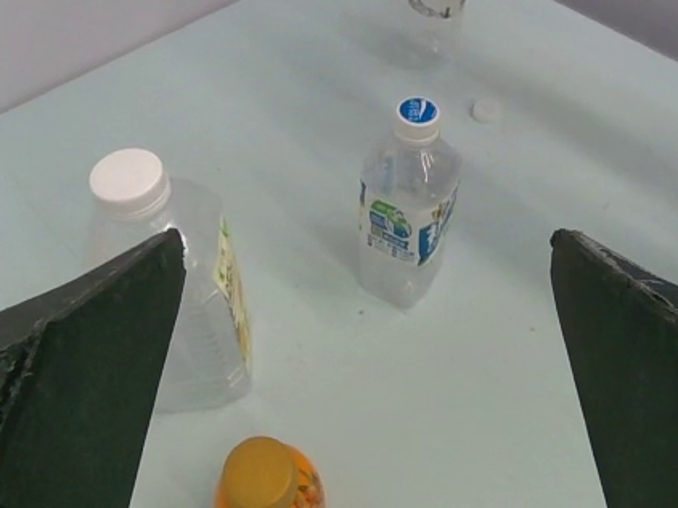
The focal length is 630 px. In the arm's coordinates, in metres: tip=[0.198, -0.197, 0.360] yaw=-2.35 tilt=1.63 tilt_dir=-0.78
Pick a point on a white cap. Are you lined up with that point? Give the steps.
White cap: at (130, 184)
Going straight down, the gripper lands: below the image
Offset right in the image ~ -0.124 m
Offset up in the image ~ 0.131 m
Image right, in the arm's axes = (cos(yaw), sin(yaw)) = (cos(-2.35), sin(-2.35)) = (-0.703, -0.711)
Image up, in the arm's axes = (-sin(yaw), cos(yaw)) = (0.711, -0.703)
Move = offset right * image right + offset up * image up = -0.124 * (-0.703, -0.711) + 0.131 * (0.711, -0.703) = (0.180, -0.004) m
New position = tip + move = (0.198, -0.197) + (0.180, -0.004) = (0.378, -0.201) m
Distance to move = sqrt(0.180**2 + (-0.004)**2) = 0.180 m
Lined up (within 0.02 m)? 0.180 >= 0.02, so no
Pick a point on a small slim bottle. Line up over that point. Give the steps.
Small slim bottle: at (269, 500)
Going straight down, the gripper lands: below the image
Offset right in the image ~ -0.049 m
Offset up in the image ~ 0.007 m
Image right, in the arm's axes = (cos(yaw), sin(yaw)) = (cos(-2.35), sin(-2.35)) = (-0.703, -0.711)
Image up, in the arm's axes = (-sin(yaw), cos(yaw)) = (0.711, -0.703)
Move = offset right * image right + offset up * image up = -0.049 * (-0.703, -0.711) + 0.007 * (0.711, -0.703) = (0.039, 0.030) m
New position = tip + move = (0.198, -0.197) + (0.039, 0.030) = (0.237, -0.167) m
Distance to move = sqrt(0.039**2 + 0.030**2) = 0.049 m
Lined up already (within 0.02 m)? 0.049 >= 0.02, so no
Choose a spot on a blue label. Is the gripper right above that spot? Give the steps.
Blue label: at (420, 111)
Going straight down, the gripper lands: below the image
Offset right in the image ~ 0.035 m
Offset up in the image ~ 0.223 m
Image right, in the arm's axes = (cos(yaw), sin(yaw)) = (cos(-2.35), sin(-2.35)) = (-0.703, -0.711)
Image up, in the arm's axes = (-sin(yaw), cos(yaw)) = (0.711, -0.703)
Move = offset right * image right + offset up * image up = 0.035 * (-0.703, -0.711) + 0.223 * (0.711, -0.703) = (0.134, -0.182) m
New position = tip + move = (0.198, -0.197) + (0.134, -0.182) = (0.332, -0.379) m
Distance to move = sqrt(0.134**2 + (-0.182)**2) = 0.226 m
Lined up (within 0.02 m)? 0.226 >= 0.02, so no
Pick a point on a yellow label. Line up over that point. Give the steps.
Yellow label: at (227, 272)
Going straight down, the gripper lands: below the image
Offset right in the image ~ -0.088 m
Offset up in the image ~ 0.134 m
Image right, in the arm's axes = (cos(yaw), sin(yaw)) = (cos(-2.35), sin(-2.35)) = (-0.703, -0.711)
Image up, in the arm's axes = (-sin(yaw), cos(yaw)) = (0.711, -0.703)
Move = offset right * image right + offset up * image up = -0.088 * (-0.703, -0.711) + 0.134 * (0.711, -0.703) = (0.157, -0.032) m
New position = tip + move = (0.198, -0.197) + (0.157, -0.032) = (0.355, -0.229) m
Distance to move = sqrt(0.157**2 + (-0.032)**2) = 0.160 m
Lined up already (within 0.02 m)? 0.160 >= 0.02, so no
